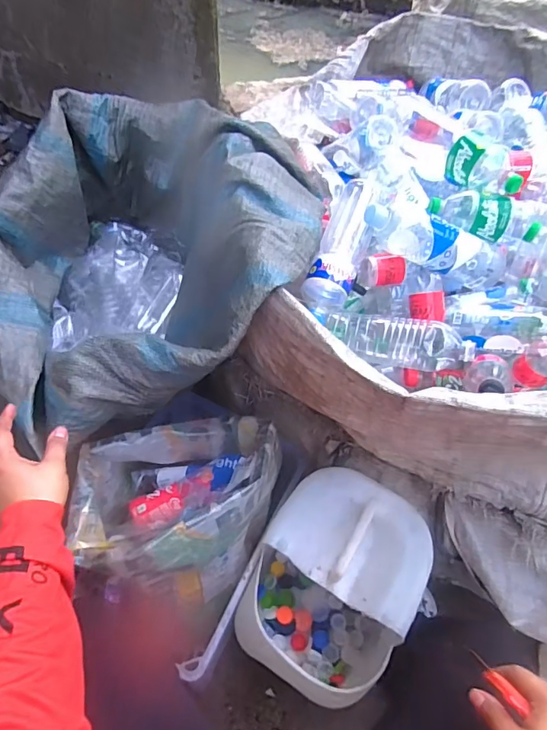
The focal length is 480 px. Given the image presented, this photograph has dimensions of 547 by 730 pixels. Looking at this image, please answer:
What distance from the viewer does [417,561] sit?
693mm

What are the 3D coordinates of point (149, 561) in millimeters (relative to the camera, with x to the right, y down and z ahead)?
(-159, 252, 617)

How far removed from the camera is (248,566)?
2.559 ft

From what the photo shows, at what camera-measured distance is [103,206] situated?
0.945 m

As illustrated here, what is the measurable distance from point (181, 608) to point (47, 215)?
2.425 ft

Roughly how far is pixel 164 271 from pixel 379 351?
0.435 m

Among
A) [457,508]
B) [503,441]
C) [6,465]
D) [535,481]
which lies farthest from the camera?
[457,508]

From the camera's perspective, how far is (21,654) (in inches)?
14.06

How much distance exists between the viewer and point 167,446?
755mm

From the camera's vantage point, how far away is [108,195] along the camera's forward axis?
922mm

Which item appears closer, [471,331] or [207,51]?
[471,331]

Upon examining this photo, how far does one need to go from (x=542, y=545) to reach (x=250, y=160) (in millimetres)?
703

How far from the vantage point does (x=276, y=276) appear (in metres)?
0.554

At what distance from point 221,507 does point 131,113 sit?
65.8 centimetres

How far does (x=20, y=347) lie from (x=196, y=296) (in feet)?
0.837

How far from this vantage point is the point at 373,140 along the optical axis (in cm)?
86.7

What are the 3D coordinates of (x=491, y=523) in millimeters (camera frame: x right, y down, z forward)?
(341, 248, 751)

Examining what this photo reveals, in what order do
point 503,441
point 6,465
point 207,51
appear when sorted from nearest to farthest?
point 6,465 < point 503,441 < point 207,51

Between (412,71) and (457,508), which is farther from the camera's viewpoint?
(412,71)

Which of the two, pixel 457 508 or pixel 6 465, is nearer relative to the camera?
pixel 6 465

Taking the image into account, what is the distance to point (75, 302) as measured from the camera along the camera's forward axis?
92.4 centimetres

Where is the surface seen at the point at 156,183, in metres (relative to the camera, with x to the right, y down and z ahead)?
(-0.213, -0.331, 0.874)

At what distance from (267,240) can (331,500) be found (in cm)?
40.4
